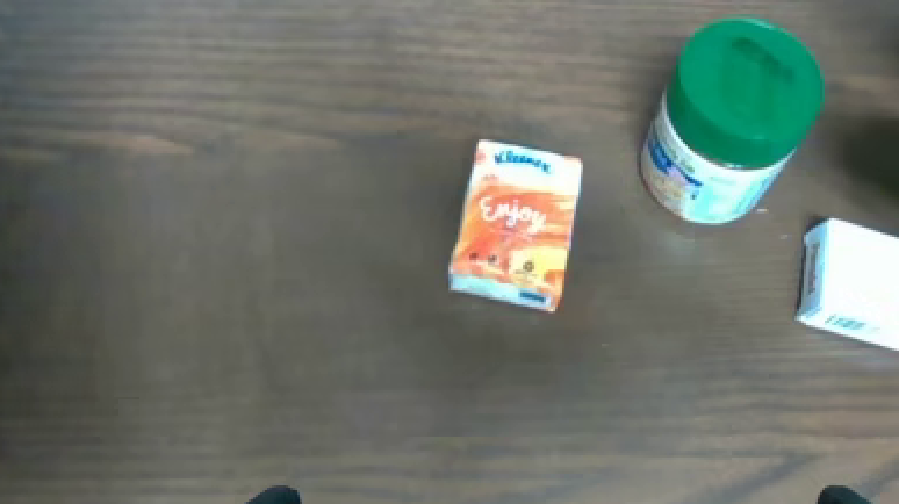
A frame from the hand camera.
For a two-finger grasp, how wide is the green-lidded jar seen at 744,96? 5.9 centimetres
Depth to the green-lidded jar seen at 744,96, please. 32.5 centimetres
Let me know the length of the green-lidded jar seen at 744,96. 9.8 centimetres
